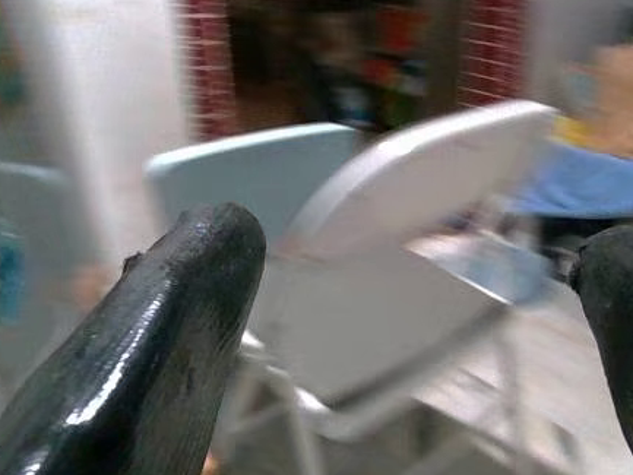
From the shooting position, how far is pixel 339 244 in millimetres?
643

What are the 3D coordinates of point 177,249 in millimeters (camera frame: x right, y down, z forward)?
(-18, 2, 82)

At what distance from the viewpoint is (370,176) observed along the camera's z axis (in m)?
0.577

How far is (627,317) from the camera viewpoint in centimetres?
8.0

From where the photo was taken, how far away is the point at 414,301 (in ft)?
2.899

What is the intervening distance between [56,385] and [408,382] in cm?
77.0

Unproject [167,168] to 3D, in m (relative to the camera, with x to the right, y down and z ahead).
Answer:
(-0.207, -0.097, 0.851)

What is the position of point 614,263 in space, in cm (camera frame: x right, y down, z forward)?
(4.5, 0.4, 8.6)

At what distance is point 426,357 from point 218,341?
0.770 m

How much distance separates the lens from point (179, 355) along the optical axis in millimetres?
71

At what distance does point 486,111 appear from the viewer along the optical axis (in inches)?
26.22

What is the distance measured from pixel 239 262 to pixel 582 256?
0.191ft

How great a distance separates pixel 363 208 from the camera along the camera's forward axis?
2.021ft

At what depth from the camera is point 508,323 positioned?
2.882 feet

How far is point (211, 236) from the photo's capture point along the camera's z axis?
3.43 inches
